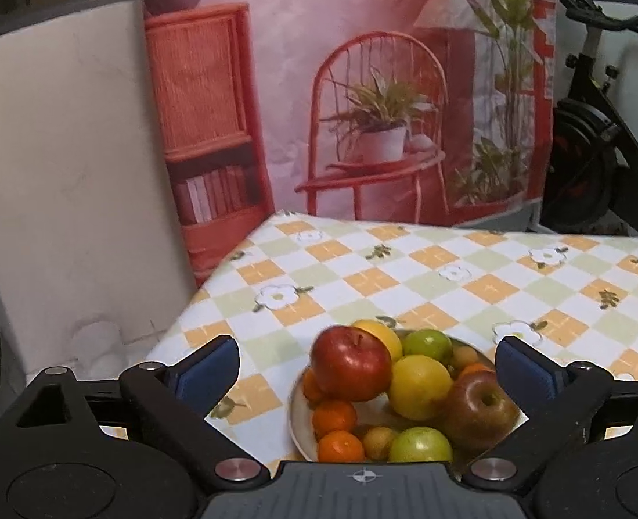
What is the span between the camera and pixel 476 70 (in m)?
1.105

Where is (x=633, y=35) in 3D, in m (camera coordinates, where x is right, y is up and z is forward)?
(1.182, 0.855, 1.175)

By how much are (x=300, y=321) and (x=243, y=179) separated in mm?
515

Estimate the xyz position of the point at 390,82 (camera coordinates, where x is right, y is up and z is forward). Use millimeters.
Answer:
(171, 438, 1005)

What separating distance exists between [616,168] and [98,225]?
1.677m

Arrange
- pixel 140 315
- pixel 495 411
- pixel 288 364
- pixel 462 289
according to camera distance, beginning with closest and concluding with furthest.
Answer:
pixel 495 411, pixel 288 364, pixel 462 289, pixel 140 315

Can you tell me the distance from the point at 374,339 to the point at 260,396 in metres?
0.137

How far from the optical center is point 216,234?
0.962m

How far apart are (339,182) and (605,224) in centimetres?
111.7

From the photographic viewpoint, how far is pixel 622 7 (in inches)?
45.38

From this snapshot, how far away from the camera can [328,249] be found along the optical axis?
26.02 inches

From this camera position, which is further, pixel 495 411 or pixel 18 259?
pixel 18 259

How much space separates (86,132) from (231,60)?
47.8cm

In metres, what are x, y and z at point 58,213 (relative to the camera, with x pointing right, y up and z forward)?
(-0.724, 0.116, 1.046)

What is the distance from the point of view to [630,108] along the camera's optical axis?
1.309 m

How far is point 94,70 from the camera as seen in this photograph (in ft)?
3.084

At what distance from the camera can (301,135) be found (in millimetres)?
964

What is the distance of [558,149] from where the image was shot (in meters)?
1.411

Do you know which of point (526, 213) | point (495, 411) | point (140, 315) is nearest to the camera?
point (495, 411)

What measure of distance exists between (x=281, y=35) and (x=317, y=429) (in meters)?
0.797

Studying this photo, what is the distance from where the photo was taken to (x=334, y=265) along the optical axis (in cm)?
62.0

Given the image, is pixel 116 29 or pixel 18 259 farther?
pixel 18 259
